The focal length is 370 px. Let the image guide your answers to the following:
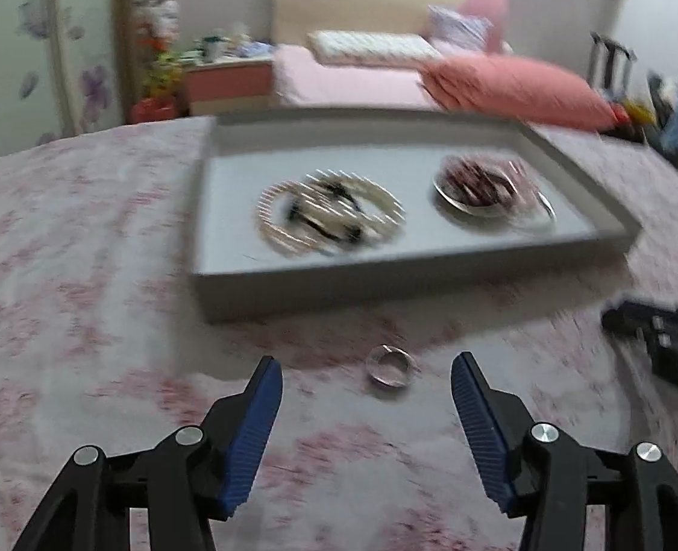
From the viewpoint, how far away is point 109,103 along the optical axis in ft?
4.954

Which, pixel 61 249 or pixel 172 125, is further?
pixel 172 125

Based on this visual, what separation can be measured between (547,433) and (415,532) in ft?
0.266

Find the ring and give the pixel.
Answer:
[392,365]

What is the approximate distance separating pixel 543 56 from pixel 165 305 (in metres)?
3.010

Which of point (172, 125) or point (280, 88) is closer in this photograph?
point (172, 125)

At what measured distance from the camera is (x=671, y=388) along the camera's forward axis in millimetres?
157

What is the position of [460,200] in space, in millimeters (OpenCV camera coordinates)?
(90, -56, 263)

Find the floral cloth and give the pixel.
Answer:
[36, 298]

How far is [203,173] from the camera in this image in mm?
232

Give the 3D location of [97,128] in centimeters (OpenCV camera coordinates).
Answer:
(-115.8, -67.8, 138.9)

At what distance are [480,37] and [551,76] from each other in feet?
3.361

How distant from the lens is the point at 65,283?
19.1 cm

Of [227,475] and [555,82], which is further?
[555,82]

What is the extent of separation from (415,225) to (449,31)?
2175mm

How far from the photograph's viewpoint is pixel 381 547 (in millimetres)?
112

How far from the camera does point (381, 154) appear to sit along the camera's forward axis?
320 mm

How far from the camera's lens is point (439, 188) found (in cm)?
27.1

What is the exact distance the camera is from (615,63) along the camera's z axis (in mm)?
1809
